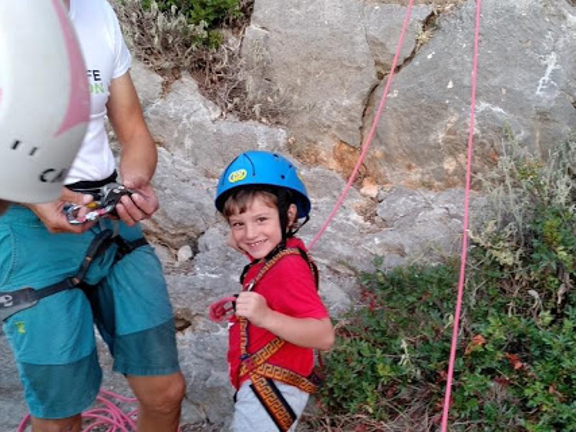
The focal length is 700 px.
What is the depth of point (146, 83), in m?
5.621
